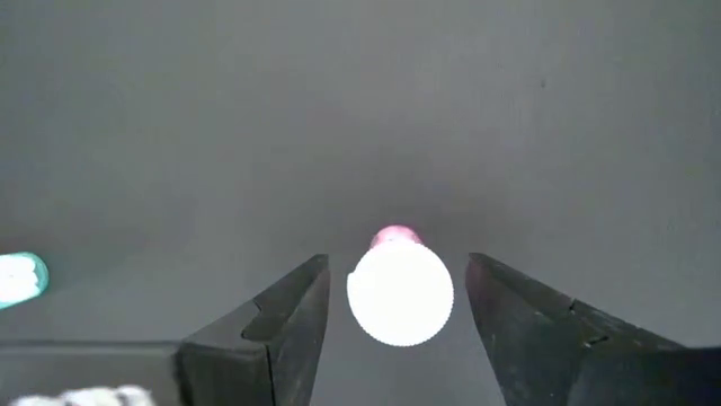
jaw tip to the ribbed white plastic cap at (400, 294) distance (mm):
16
